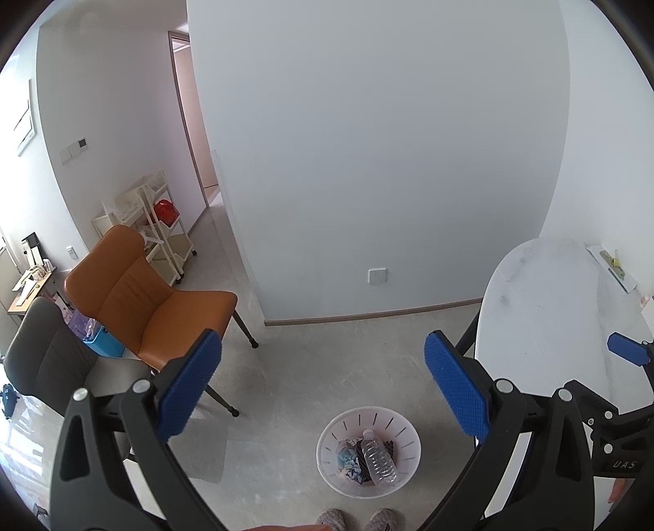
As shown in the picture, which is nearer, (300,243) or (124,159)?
(300,243)

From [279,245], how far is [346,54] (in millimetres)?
822

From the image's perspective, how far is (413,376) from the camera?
112.2 cm

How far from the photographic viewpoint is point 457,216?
3.305 ft

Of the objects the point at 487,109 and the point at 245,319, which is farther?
the point at 245,319

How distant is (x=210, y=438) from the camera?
0.925 m

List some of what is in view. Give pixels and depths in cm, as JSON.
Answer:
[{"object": "plain white wall", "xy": [368, 143], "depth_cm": 81.3}, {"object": "pale grey floor", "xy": [286, 368], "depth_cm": 123.3}, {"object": "cream shelf cart", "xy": [164, 228], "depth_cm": 160.3}]

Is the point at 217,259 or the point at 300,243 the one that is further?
the point at 217,259

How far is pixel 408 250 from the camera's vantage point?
1132 mm

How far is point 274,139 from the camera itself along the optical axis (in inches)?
31.43

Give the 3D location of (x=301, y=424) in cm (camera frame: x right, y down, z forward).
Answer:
(-9.6, 73.0, 99.4)

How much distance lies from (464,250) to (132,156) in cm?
233.3

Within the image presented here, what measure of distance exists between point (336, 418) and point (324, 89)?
0.976 meters

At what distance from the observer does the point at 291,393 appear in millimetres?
1117

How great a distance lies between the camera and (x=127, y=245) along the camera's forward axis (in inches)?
34.25

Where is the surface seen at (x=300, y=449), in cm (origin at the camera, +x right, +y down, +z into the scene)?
(-9.6, 81.3, 89.8)

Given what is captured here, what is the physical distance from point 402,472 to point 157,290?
1209 millimetres

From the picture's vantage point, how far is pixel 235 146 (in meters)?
0.801
